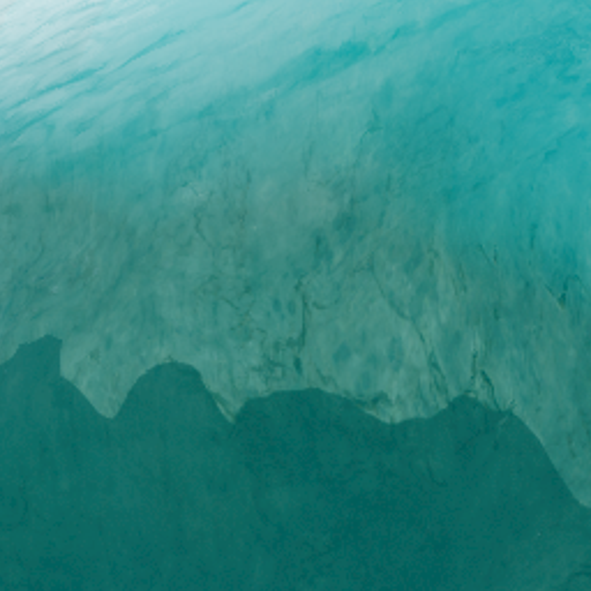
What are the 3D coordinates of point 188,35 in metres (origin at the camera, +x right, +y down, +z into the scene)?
(-2.72, -6.60, 17.72)

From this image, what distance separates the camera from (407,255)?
12.9 meters

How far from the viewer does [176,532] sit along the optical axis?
16.3 metres

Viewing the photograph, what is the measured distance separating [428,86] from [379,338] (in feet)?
15.1

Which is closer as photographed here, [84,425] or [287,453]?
[287,453]

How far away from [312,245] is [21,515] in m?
8.89

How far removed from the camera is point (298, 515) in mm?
14741

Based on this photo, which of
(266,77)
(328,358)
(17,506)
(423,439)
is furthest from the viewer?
(17,506)

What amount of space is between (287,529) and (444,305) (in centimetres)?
540

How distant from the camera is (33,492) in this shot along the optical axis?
56.7 feet

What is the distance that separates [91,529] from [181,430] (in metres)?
3.36

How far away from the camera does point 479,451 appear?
41.7 ft

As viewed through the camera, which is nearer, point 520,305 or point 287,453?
point 520,305

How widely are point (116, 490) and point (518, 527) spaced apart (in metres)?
8.87

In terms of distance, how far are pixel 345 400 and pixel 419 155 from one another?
4.79 meters

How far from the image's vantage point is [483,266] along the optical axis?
11482mm

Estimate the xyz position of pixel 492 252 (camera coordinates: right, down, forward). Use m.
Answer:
(2.93, -0.72, 11.25)

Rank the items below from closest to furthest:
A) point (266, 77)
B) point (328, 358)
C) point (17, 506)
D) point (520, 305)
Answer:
1. point (520, 305)
2. point (328, 358)
3. point (266, 77)
4. point (17, 506)

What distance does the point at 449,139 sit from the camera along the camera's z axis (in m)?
12.3

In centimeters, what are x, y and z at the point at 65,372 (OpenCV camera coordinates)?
(-524, 162, 1722)

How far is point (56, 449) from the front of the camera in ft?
56.7

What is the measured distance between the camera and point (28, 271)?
21963 millimetres

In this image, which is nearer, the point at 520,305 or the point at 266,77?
the point at 520,305
